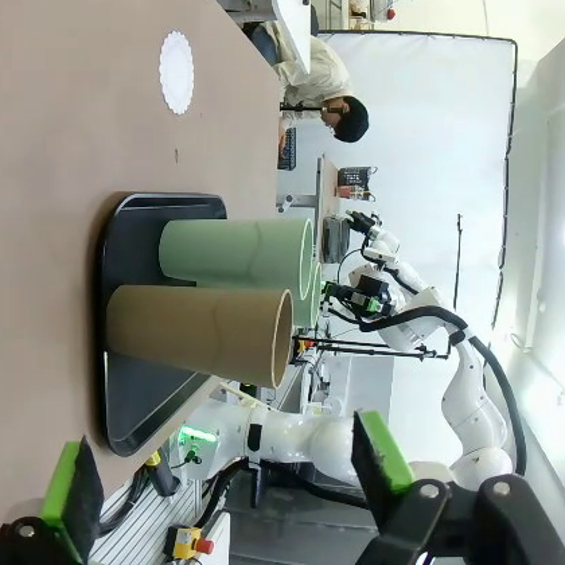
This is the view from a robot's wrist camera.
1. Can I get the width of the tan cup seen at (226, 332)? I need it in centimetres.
7.1
